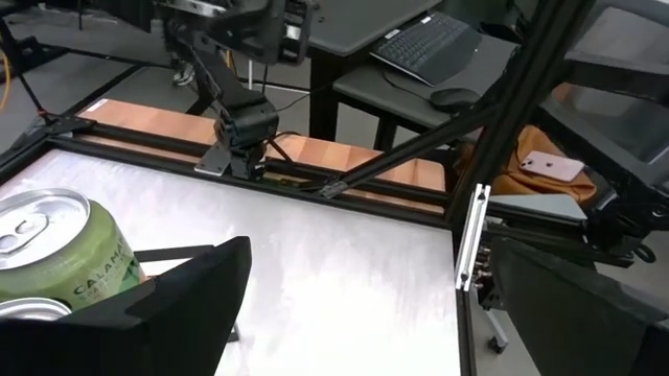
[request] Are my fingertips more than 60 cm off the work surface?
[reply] no
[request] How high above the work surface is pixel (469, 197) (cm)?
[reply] 8.2
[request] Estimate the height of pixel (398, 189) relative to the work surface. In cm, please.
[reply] 1.6
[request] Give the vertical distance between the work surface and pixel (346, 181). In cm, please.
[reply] 6.0
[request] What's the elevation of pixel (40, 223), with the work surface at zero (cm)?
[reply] 27.1
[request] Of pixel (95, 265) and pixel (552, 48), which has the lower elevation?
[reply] pixel (95, 265)
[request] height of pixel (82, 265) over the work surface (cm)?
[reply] 25.7
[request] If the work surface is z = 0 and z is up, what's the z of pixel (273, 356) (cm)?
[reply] 0.0
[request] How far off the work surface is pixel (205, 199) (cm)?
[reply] 0.0
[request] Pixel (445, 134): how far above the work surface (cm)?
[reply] 17.5
